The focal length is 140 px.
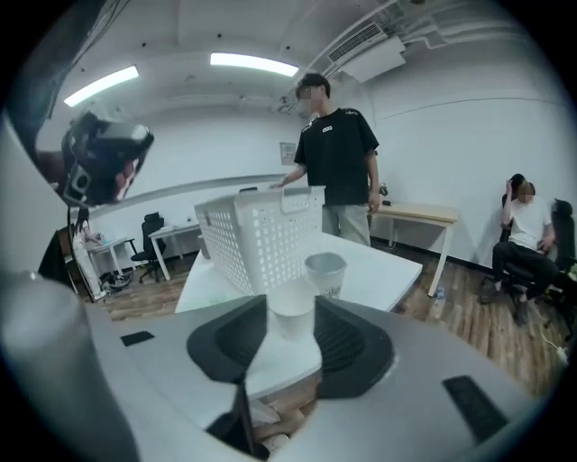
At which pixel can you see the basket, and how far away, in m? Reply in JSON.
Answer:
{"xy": [257, 237], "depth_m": 0.205}

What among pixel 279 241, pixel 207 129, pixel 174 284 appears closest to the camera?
pixel 279 241

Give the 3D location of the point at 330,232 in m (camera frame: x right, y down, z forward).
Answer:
(0.312, 0.009, 1.025)

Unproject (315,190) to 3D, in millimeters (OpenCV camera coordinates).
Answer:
(59, -91, 299)

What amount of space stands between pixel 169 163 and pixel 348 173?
3.124 m

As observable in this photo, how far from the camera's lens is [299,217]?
0.896ft

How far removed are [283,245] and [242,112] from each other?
3.553 meters

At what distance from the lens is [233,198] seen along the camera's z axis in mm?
170

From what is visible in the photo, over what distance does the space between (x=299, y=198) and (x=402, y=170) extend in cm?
236.2

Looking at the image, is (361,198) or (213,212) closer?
(213,212)

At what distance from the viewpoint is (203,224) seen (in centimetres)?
35.2

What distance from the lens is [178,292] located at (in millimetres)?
1427

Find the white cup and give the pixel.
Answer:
(290, 308)

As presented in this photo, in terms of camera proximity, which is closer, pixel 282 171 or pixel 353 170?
pixel 353 170

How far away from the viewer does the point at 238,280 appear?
0.279m

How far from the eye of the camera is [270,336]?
0.654ft

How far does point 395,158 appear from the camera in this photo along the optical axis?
5.504 ft

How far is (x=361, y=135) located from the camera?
0.708 meters

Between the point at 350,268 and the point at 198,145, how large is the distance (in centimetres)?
325.6
